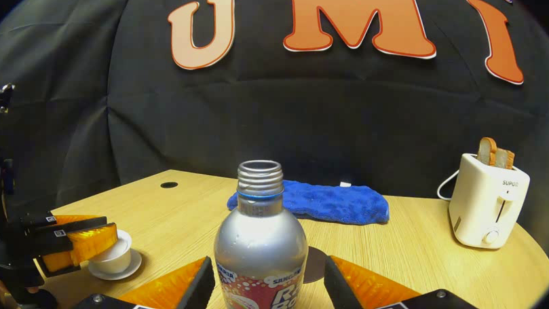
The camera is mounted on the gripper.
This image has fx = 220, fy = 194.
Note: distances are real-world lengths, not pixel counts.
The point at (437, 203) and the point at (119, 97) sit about one thousand two hundred seventy-three millimetres from each other.
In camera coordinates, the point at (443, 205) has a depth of four hundred twenty-three millimetres.
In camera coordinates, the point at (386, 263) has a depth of two hundred fifty-nine millimetres.
